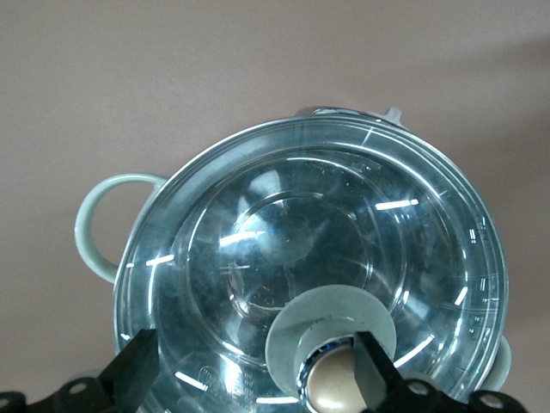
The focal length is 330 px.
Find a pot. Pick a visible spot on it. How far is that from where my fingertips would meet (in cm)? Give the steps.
Where the fingertips would meet: pixel (256, 336), depth ~ 16.4 cm
Pot: pixel (325, 198), depth ~ 28.6 cm
Ahead = object depth - fingertip depth = 28.6 - 16.4 = 12.2 cm
Right of the fingertips ~ 5.1 cm
Down from the fingertips ~ -7.2 cm
Total distance = sqrt(ahead**2 + right**2 + down**2) = sqrt(12.2**2 + 5.1**2 + (-7.2)**2) = 15.1 cm
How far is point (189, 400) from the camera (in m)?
0.22
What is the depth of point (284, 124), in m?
0.18
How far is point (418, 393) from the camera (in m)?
0.10
